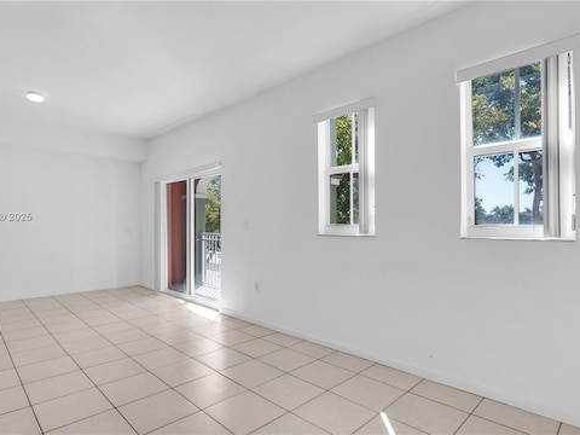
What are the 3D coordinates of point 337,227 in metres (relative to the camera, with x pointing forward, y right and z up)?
(3.44, 0.46, -0.10)

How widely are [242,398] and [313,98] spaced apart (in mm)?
2754

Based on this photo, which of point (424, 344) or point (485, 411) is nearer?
point (485, 411)

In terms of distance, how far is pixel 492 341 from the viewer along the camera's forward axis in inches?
95.6

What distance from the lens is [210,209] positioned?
5320 millimetres

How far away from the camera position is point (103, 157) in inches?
235

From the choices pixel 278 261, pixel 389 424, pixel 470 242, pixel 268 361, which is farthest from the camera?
pixel 278 261

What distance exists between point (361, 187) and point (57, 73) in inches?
128

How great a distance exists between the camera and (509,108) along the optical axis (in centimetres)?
252

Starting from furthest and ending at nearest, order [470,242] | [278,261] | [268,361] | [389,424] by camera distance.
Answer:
[278,261]
[268,361]
[470,242]
[389,424]

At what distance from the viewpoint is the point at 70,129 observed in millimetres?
5325

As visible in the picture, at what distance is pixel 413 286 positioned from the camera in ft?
9.13

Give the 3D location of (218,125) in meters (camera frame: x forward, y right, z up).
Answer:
(4.62, -0.98, 1.25)

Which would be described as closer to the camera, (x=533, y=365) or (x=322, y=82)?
(x=533, y=365)

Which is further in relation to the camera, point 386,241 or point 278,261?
point 278,261

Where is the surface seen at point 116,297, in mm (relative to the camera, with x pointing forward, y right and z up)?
(5350, -2788, -1289)

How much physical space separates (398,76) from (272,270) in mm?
2276

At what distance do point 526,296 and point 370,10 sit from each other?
2228 millimetres

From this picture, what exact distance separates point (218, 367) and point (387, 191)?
202 centimetres

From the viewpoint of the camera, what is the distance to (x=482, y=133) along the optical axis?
262 centimetres

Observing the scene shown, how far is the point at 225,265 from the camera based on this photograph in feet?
14.7

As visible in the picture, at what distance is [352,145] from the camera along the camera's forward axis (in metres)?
3.35

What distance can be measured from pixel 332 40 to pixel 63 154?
4932mm
